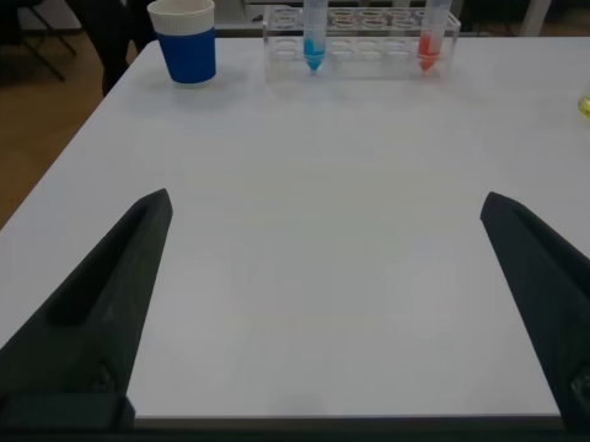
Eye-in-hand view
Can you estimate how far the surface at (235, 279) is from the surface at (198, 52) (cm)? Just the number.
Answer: 31.7
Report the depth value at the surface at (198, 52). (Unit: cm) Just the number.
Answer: 47.2
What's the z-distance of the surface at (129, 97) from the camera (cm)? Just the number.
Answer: 48.6
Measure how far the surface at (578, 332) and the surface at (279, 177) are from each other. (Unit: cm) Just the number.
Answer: 30.1
